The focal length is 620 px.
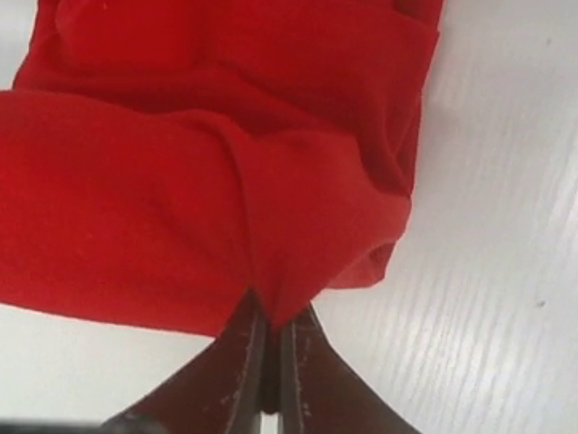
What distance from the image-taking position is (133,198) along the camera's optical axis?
0.614ft

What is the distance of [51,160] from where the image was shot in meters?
0.190

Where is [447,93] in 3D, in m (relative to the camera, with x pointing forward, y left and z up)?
(0.264, -0.068, 0.052)

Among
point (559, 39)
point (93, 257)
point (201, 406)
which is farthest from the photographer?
point (559, 39)

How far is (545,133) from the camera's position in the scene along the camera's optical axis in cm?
25.5

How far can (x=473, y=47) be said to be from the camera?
25.8 cm

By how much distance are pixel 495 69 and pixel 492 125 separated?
0.076 ft

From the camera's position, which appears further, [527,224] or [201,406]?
[527,224]

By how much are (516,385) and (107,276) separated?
0.614ft

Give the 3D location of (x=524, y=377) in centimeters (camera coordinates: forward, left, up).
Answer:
(27.6, -10.5, -7.2)

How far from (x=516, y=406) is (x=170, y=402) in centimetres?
23.4

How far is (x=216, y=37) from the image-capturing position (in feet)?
0.878

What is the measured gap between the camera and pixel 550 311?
0.268 meters

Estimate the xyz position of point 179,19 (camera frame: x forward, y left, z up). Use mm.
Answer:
(272, 48, 86)

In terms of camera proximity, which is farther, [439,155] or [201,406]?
[439,155]

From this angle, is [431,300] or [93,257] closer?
[93,257]

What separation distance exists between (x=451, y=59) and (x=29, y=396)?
30.2 centimetres

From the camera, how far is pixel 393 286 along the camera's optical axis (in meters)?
0.286

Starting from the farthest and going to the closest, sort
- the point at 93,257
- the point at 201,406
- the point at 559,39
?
the point at 559,39, the point at 93,257, the point at 201,406

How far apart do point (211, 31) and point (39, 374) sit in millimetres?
227

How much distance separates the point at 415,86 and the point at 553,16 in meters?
0.061

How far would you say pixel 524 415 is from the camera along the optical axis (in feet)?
0.918

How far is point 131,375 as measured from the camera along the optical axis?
343mm
